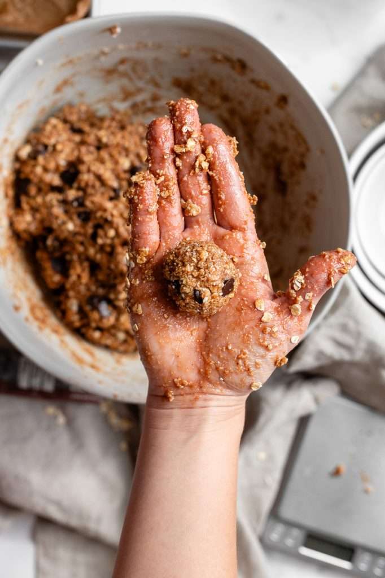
Operator: Depth check: is pixel (x=95, y=143) in front of the cookie dough ball from the camera's point of view? Return JSON.
Robot: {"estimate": false}
Operator: Does the camera see pixel (x=145, y=114) from a shorter distance than pixel (x=339, y=205)? Return JSON.
Robot: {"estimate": false}
Operator: How far into the scene is pixel (x=95, y=185), counting from the camera? Give it in centimeters. Return JSON.
Robot: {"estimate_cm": 60.6}
Operator: Tell me the distance between pixel (x=95, y=185) and the cookie dough ball at (x=200, y=277). Give it in centimeters. Return JSON.
Robot: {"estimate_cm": 16.2}
